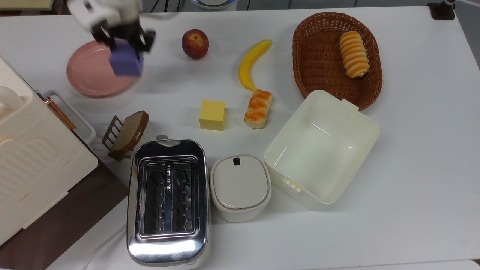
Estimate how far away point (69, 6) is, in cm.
59.8
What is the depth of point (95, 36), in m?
0.733
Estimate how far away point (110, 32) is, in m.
0.676
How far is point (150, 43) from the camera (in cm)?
73.9
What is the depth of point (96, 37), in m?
0.736
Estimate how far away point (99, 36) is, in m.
0.735
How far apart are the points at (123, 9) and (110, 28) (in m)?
0.081
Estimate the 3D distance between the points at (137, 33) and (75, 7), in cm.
13.9
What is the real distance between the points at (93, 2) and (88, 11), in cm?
1.9
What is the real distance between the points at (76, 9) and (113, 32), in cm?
8.8
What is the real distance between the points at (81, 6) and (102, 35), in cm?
16.2
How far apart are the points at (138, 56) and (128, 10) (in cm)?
18.8
